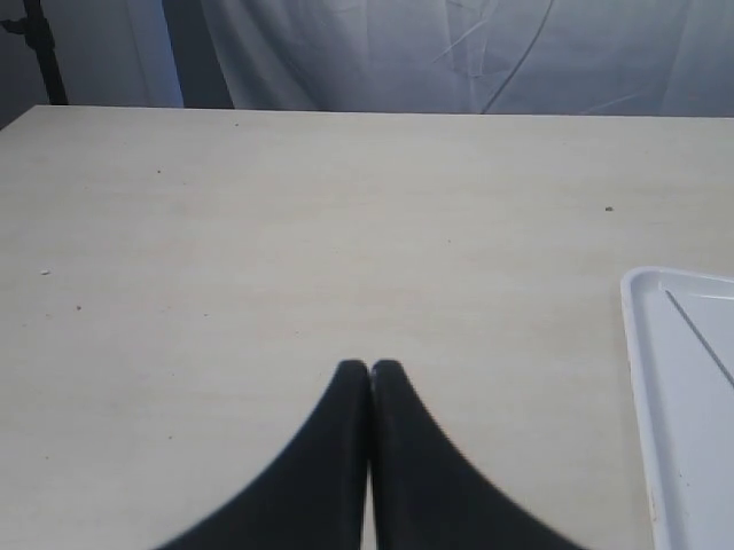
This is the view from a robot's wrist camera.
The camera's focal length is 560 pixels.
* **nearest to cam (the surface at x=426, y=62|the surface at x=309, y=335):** The surface at x=309, y=335
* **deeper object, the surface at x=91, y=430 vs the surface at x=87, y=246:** The surface at x=87, y=246
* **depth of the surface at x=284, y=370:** 34.3 centimeters
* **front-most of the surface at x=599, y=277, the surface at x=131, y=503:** The surface at x=131, y=503
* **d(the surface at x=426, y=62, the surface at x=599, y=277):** 43.8 centimeters
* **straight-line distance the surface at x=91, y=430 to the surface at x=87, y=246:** 18.3 centimeters
